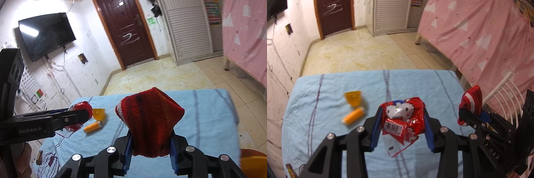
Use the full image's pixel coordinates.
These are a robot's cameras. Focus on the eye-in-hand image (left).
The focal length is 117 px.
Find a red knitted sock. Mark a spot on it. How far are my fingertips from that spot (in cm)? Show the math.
Where the fingertips would meet: pixel (151, 130), depth ≈ 12.9 cm
Red knitted sock: pixel (151, 119), depth ≈ 9.9 cm
Forward = object depth - fingertip depth = 9.9 - 12.9 = -3.0 cm
Right of the fingertips ≈ 0.0 cm
Down from the fingertips ≈ -1.8 cm
Total distance = √(forward² + right² + down²) = √((-3.0)² + 0.0² + (-1.8)²) = 3.5 cm
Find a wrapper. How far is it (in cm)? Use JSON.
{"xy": [83, 107], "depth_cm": 14.8}
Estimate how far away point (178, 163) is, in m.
0.068
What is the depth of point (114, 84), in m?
2.273
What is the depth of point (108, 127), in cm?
27.0
